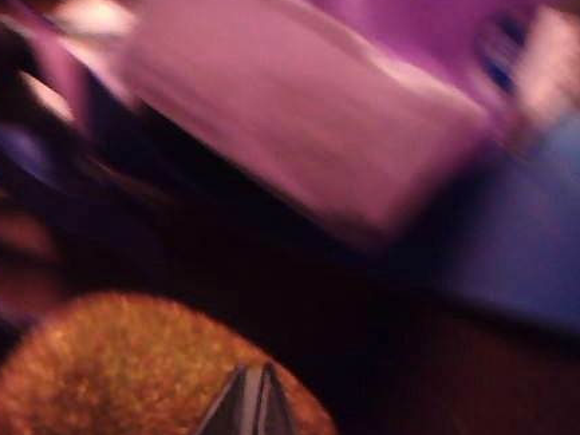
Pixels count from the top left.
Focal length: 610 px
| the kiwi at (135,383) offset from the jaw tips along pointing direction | 11 millimeters. |
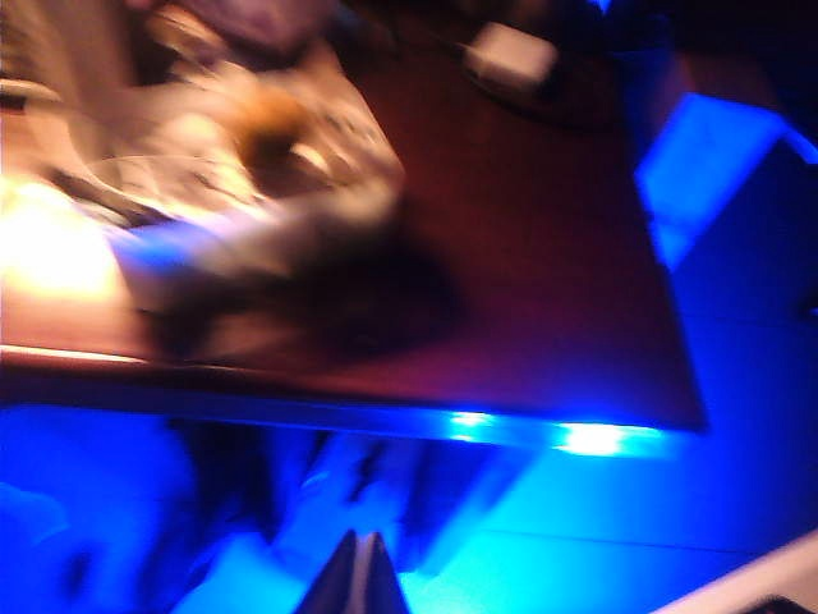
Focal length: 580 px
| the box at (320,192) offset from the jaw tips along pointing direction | 356 millimeters. |
